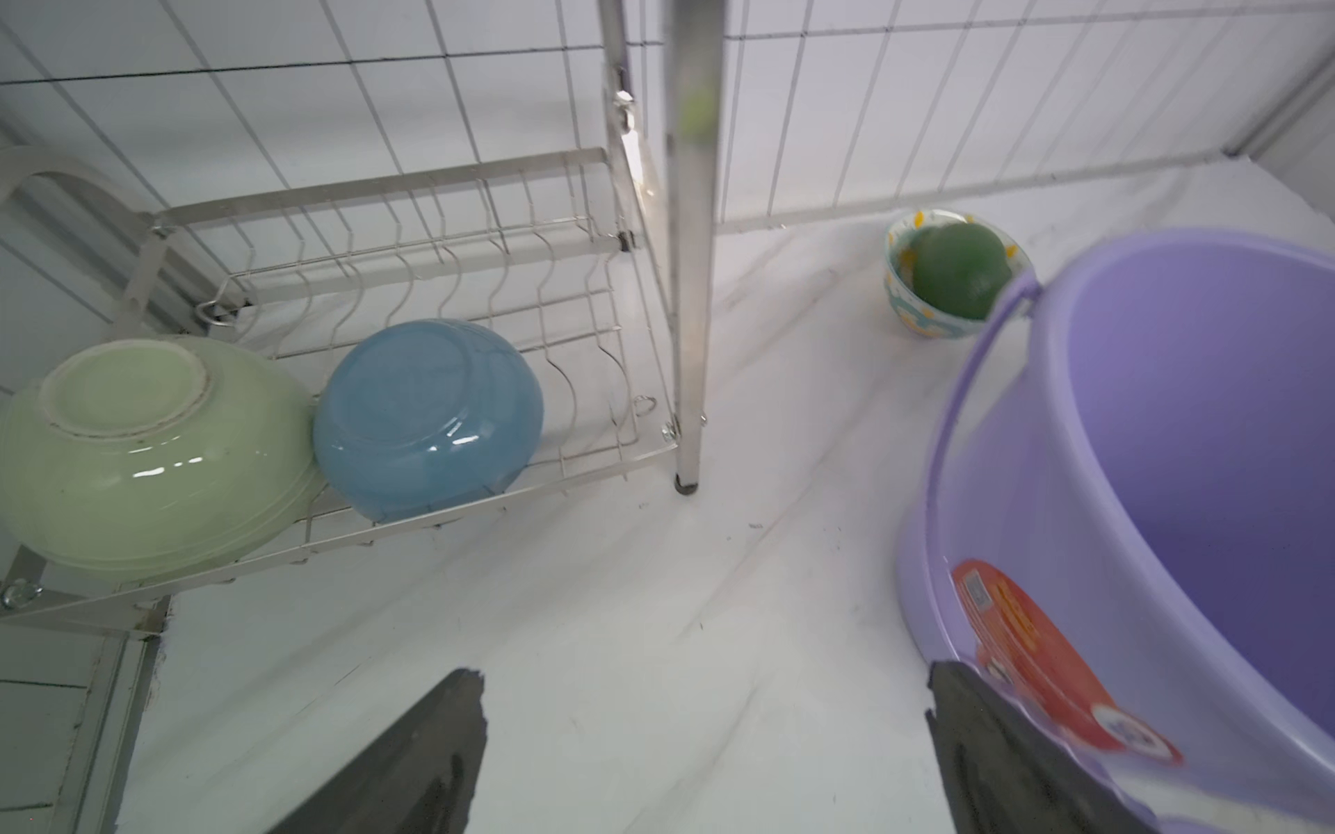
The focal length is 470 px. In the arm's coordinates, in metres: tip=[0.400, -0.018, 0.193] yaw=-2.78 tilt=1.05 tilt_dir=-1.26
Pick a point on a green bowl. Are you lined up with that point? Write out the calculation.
Green bowl: at (160, 470)
Where the gripper would land if it went straight down: (662, 722)
Gap right in the image ≈ -0.203 m
Gap up in the image ≈ 0.076 m
Image right, in the arm's axes = (cos(yaw), sin(yaw)) = (cos(-2.78), sin(-2.78)) = (-0.935, -0.354)
Image up, in the arm's axes = (-sin(yaw), cos(yaw)) = (0.354, -0.935)
Move = gap right · image right + gap up · image up = -0.203 · (-0.935, -0.354) + 0.076 · (0.354, -0.935) = (0.217, 0.001) m
Target = tip + move = (0.400, -0.018) + (0.217, 0.001) = (0.617, -0.017) m
Length of the move = √(0.217² + 0.001²) = 0.217 m
Lined up (within 0.02 m)? 0.217 ≥ 0.02, so no
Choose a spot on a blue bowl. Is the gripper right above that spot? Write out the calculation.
Blue bowl: at (428, 415)
Where the gripper would land if it went straight down: (662, 722)
Gap right in the image ≈ -0.116 m
Gap up in the image ≈ 0.112 m
Image right, in the arm's axes = (cos(yaw), sin(yaw)) = (cos(-2.78), sin(-2.78)) = (-0.935, -0.354)
Image up, in the arm's axes = (-sin(yaw), cos(yaw)) = (0.354, -0.935)
Move = gap right · image right + gap up · image up = -0.116 · (-0.935, -0.354) + 0.112 · (0.354, -0.935) = (0.148, -0.064) m
Target = tip + move = (0.400, -0.018) + (0.148, -0.064) = (0.548, -0.082) m
Length of the move = √(0.148² + (-0.064)²) = 0.161 m
Lined up (within 0.02 m)? 0.161 ≥ 0.02, so no
